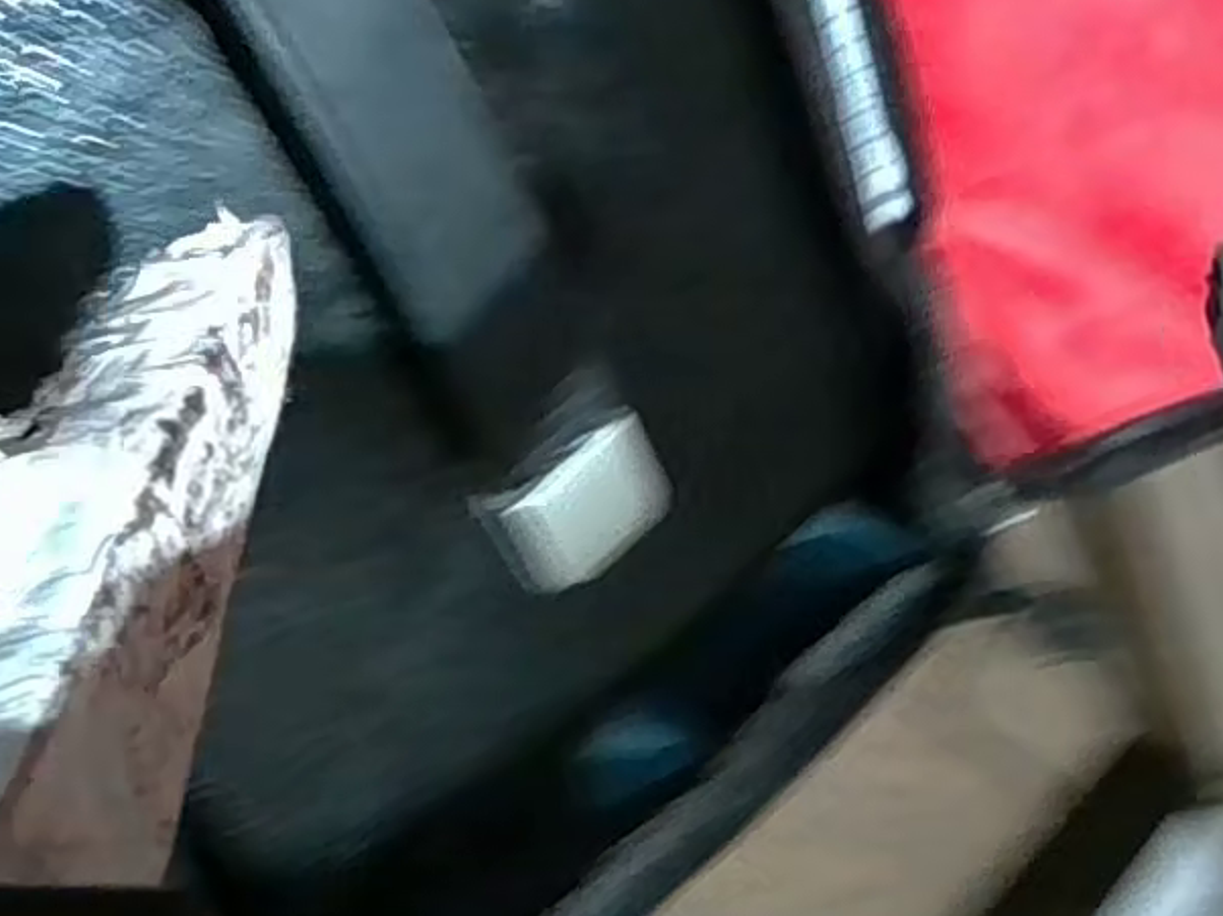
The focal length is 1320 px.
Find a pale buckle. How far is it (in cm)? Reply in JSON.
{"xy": [573, 506], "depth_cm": 24.6}
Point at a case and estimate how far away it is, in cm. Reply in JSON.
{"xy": [604, 76], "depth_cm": 23.5}
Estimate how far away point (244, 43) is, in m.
0.194
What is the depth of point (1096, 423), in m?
0.294
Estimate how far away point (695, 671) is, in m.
0.272
